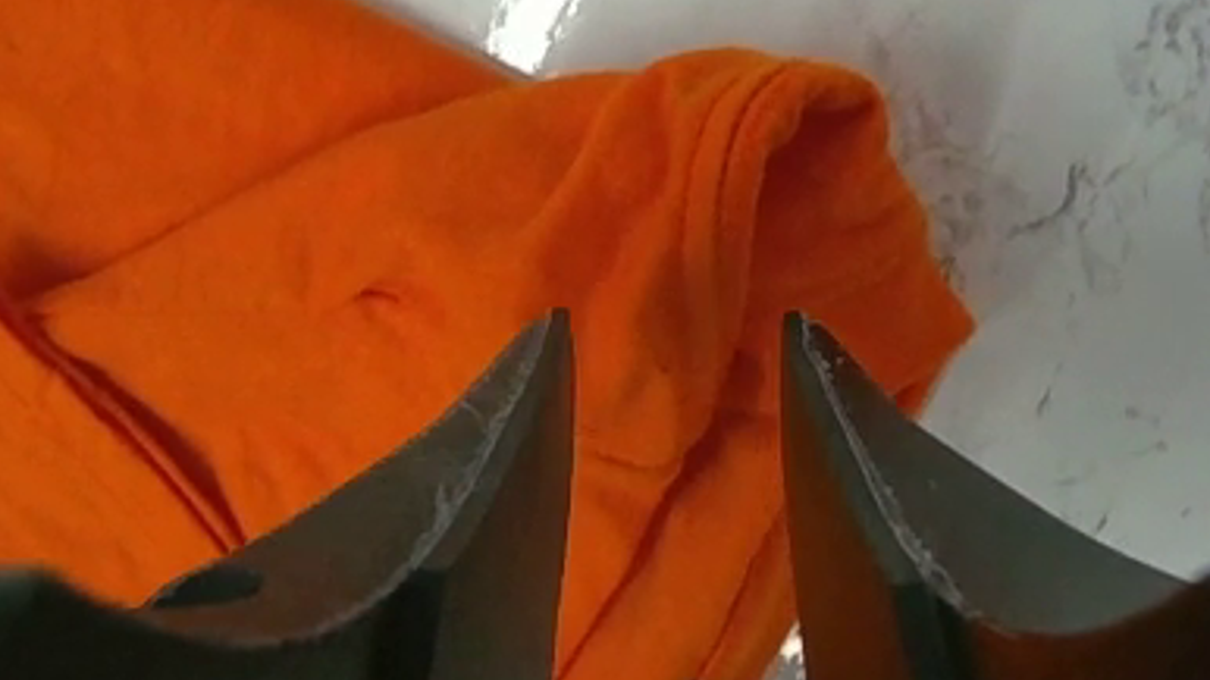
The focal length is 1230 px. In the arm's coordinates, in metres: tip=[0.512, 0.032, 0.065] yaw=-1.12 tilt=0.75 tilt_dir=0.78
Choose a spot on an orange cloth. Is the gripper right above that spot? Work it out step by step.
Orange cloth: pixel (101, 230)
Going straight down, the gripper lands at: (718, 312)
Offset right in the image: about -0.128 m
Offset up in the image: about 0.000 m
Image right, in the arm's axes = (cos(yaw), sin(yaw)) = (cos(-1.12), sin(-1.12)) = (0.436, -0.900)
Image up, in the arm's axes = (-sin(yaw), cos(yaw)) = (0.900, 0.436)
Move = offset right * image right + offset up * image up = -0.128 * (0.436, -0.900) + 0.000 * (0.900, 0.436) = (-0.056, 0.115) m
Goal = tip + move = (0.512, 0.032) + (-0.056, 0.115) = (0.456, 0.147) m
Length of the move = sqrt((-0.056)^2 + 0.115^2) = 0.128 m
Lined up (within 0.02 m)? 0.128 >= 0.02, so no
